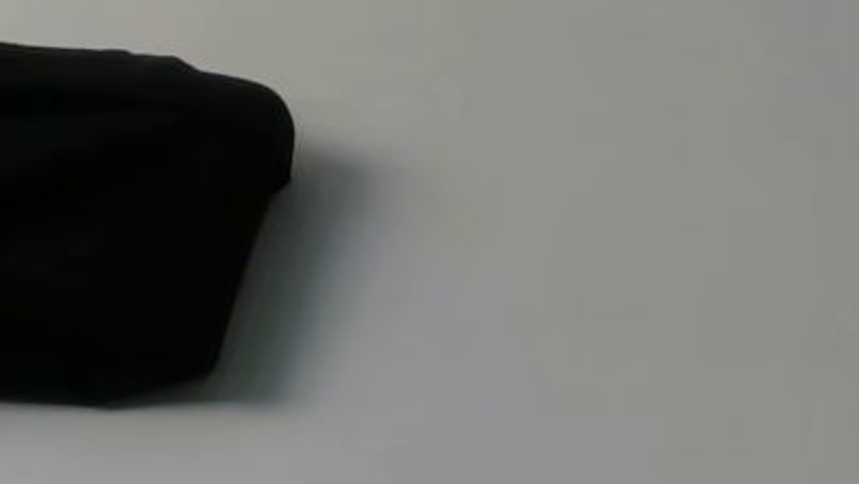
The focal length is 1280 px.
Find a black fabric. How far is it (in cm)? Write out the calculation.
Position in the image: (45, 212)
Endpoints: (28, 397), (67, 51)
Apparent size = sqrt((67 - 28)**2 + (397 - 51)**2) = 348 px
Real size ~ 14.1 cm
Depth = focal length * real size / apparent size = 1280 * 14.1 / 348 = 51.9 cm
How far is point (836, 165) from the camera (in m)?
0.517
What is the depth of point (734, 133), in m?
0.534
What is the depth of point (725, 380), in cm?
45.0
